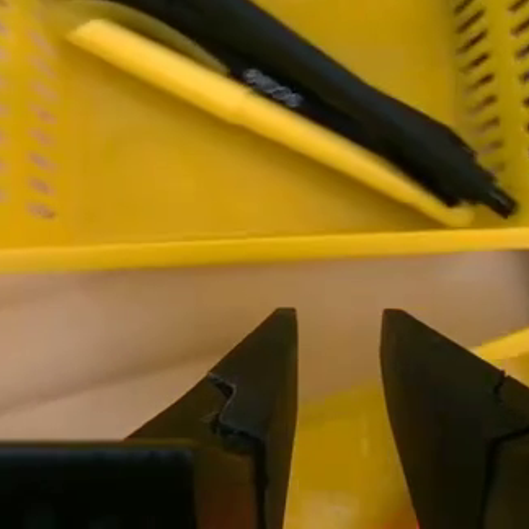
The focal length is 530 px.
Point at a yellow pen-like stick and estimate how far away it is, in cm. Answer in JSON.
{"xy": [250, 113], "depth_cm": 15.5}
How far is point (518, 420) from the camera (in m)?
0.064
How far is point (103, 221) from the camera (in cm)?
16.0
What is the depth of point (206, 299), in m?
0.163
